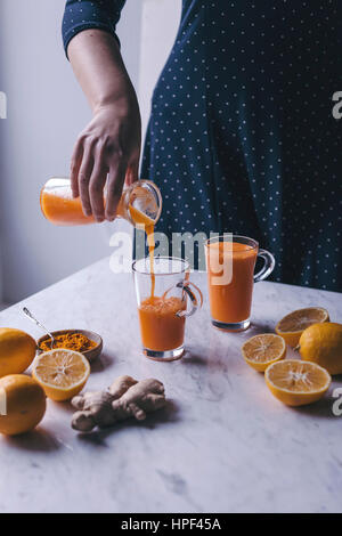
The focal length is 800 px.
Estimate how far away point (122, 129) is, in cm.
102.7
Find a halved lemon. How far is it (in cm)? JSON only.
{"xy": [296, 381], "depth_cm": 86.3}
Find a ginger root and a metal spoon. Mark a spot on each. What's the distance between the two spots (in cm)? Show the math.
Ginger root: pixel (117, 403), depth ~ 83.0 cm
Metal spoon: pixel (39, 324), depth ~ 98.0 cm
Offset in the image plane ~ 12.8 cm
Depth offset = 98.0 - 83.0 = 15.0 cm
Straight-line distance = sqrt(offset in the image plane**2 + depth offset**2) = sqrt(12.8**2 + 15.0**2) = 19.7 cm
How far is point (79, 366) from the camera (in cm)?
87.7
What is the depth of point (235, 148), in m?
1.250
